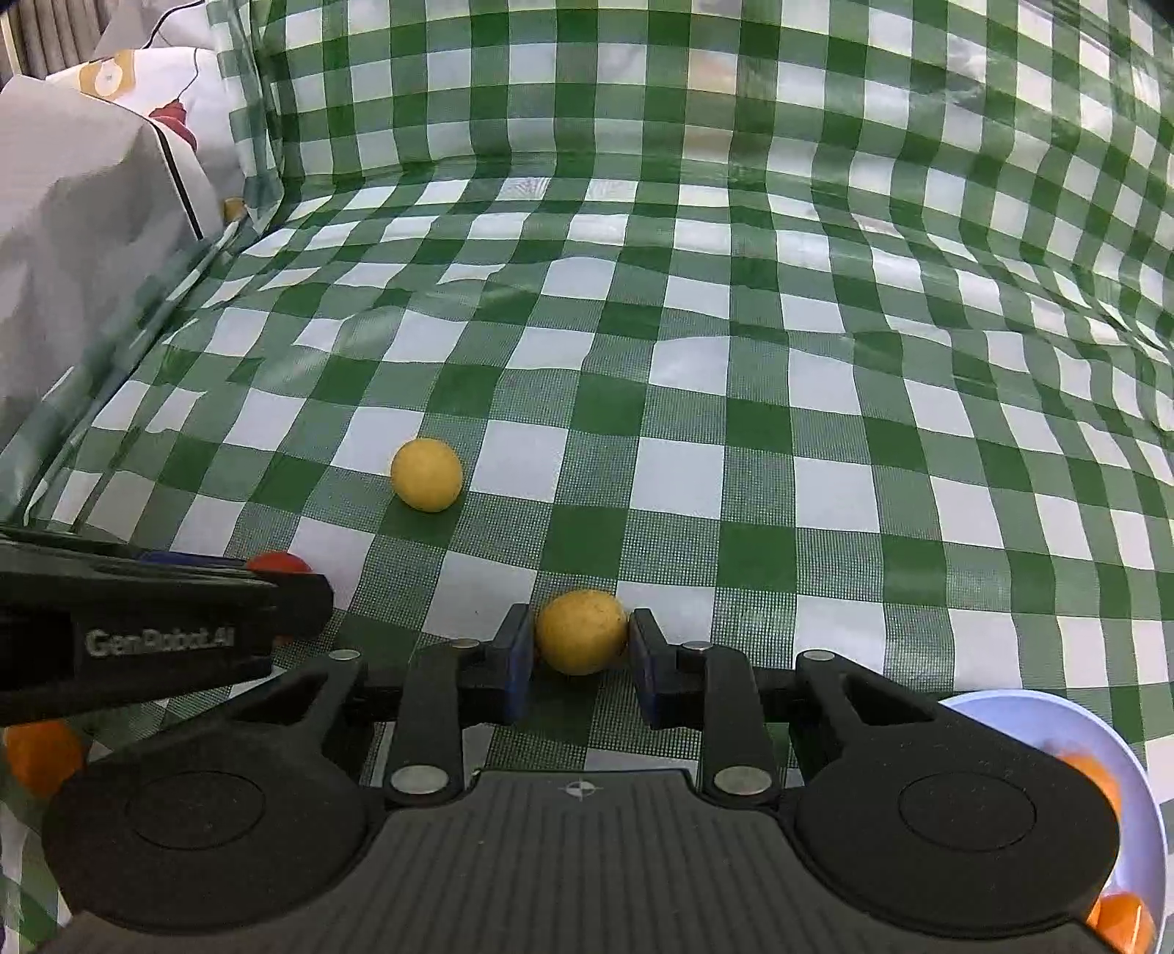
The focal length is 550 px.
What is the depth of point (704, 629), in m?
0.170
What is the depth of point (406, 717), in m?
0.071
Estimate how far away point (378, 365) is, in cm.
23.8
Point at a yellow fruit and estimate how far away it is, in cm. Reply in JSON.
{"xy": [580, 630], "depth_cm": 13.4}
